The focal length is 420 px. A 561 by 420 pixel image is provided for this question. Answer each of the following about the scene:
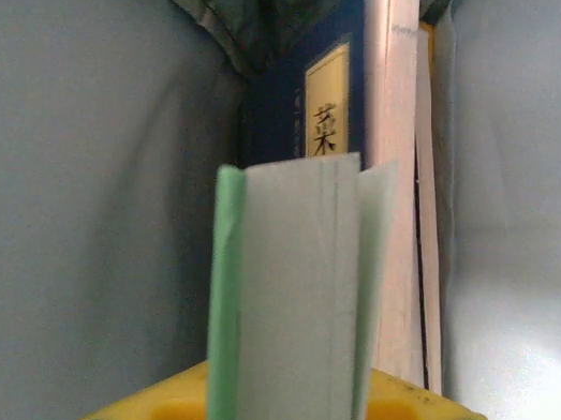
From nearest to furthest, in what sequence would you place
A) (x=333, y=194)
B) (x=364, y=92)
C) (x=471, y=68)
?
1. (x=333, y=194)
2. (x=364, y=92)
3. (x=471, y=68)

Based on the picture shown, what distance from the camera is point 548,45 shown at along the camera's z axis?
0.395 feet

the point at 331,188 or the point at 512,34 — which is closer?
the point at 331,188

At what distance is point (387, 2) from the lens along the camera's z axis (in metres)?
0.113

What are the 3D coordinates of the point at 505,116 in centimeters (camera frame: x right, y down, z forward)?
(7.1, -3.0, 13.3)

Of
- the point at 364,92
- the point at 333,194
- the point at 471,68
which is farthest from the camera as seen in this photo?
the point at 471,68

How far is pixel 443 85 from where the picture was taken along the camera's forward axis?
158mm

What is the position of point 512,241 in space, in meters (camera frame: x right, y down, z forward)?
(0.072, 0.010, 0.130)

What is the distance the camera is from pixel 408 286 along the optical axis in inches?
5.13

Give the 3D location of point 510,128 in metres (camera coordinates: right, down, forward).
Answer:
(0.072, -0.026, 0.131)

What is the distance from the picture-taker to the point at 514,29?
0.130 metres

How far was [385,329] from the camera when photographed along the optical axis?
125 millimetres

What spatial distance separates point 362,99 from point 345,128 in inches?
0.43

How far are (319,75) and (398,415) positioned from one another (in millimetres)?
110

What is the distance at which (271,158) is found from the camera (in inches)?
7.65

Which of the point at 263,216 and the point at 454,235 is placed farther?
the point at 454,235

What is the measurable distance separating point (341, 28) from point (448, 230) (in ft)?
0.263

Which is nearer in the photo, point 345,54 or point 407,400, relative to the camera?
point 407,400

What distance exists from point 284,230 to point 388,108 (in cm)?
7.3

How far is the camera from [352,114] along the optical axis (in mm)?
124

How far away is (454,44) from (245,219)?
13.3 cm

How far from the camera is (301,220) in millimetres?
56

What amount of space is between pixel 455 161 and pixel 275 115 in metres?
0.079
